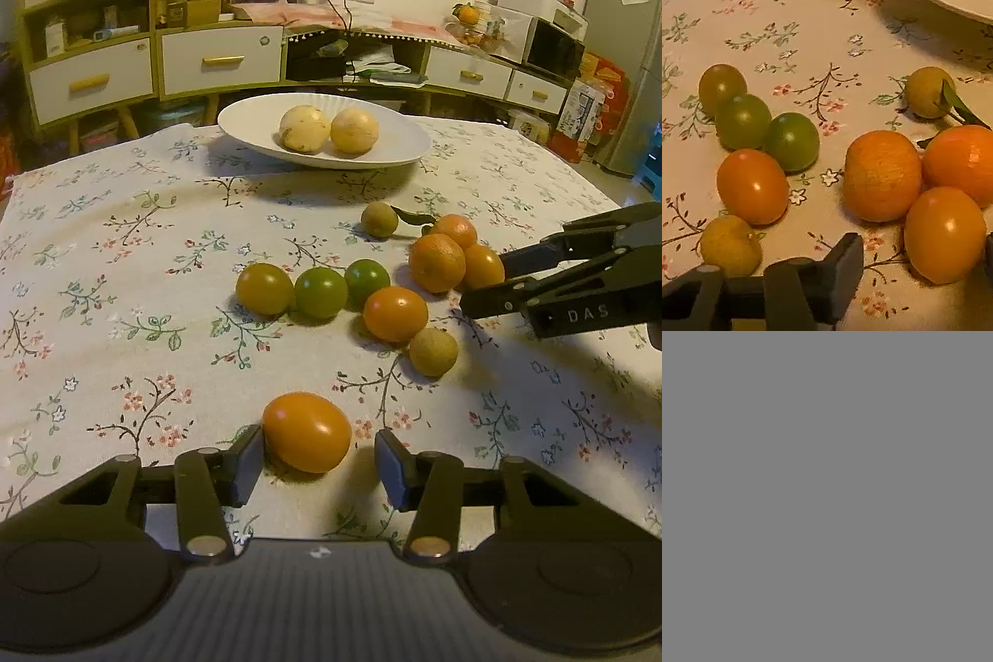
- Answer this for the image: the point at (839, 288) closer to the camera than the point at (688, 200)?
- Yes.
- Check whether the distance from the camera to the point at (816, 61) is below 20in.
- Yes.
- When you look at this picture and think about how far things are from the camera, which would you say is nearer, the point at (931, 93) or the point at (821, 81)?
- The point at (931, 93).
- Find the distance between the point at (973, 84) and the camera. Report lengths in inches.
- About 8.9in.
- What's the distance from my viewpoint to the point at (695, 240)? Report lengths in inches.
- About 7.6in.
- Estimate, in the real 3D scene, the distance from the point at (973, 84) to the point at (695, 240). Report lengths in inches.
- About 6.7in.
- distance the point at (821, 81) and the point at (816, 61)
Report lengths in inches.
- About 0.8in.
